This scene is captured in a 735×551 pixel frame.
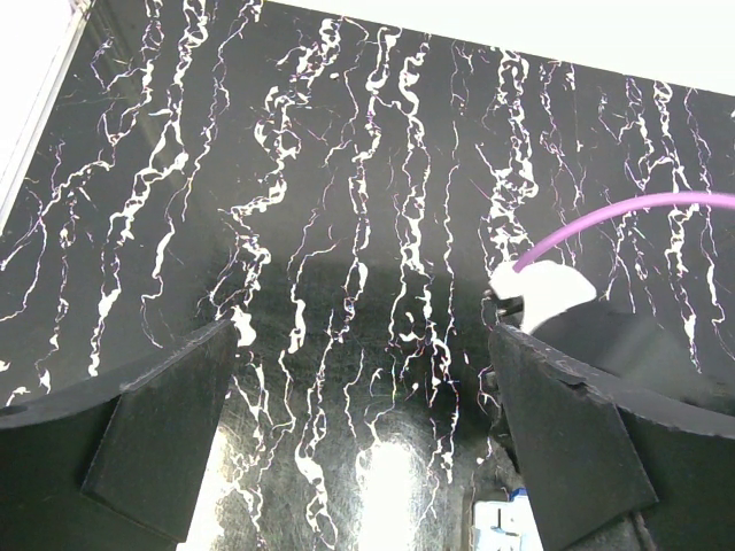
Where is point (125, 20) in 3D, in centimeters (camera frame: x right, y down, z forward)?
(-28.2, -30.1, 51.2)

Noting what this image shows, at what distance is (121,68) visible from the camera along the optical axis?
491 mm

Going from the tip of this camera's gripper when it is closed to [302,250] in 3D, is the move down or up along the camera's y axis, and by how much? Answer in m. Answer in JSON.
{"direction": "up", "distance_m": 0.049}

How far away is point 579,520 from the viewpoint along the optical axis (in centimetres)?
8.9

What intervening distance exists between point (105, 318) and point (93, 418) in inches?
15.15

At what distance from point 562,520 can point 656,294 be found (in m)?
0.492

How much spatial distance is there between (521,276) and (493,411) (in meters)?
0.184

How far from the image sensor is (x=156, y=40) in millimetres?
509

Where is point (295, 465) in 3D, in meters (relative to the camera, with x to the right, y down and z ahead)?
(-0.065, 0.164, 0.393)

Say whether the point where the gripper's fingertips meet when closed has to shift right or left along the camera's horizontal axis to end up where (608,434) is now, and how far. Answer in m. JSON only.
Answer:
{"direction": "right", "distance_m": 0.044}

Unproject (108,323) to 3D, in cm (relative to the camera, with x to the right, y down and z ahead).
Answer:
(-23.9, 4.0, 40.7)

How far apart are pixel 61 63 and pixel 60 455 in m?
0.568

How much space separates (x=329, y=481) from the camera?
393 millimetres

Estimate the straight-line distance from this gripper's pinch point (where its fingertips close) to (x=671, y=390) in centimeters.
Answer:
13.9

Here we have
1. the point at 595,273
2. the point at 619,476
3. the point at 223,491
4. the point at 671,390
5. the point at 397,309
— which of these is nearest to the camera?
the point at 619,476

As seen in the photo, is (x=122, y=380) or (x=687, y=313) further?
(x=687, y=313)

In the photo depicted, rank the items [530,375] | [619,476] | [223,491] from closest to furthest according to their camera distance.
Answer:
[619,476]
[530,375]
[223,491]

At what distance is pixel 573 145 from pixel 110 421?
587 millimetres

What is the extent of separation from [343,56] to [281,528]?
1.675ft

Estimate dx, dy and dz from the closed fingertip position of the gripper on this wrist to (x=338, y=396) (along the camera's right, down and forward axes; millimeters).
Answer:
(-27, 89, 267)

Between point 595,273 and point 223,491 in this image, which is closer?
point 223,491

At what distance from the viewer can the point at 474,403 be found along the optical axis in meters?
0.432

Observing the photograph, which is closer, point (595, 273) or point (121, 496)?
point (121, 496)

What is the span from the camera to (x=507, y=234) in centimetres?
49.5

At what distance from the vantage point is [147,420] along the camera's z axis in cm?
9.4

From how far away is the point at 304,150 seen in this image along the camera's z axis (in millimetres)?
492

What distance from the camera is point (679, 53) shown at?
1.856ft
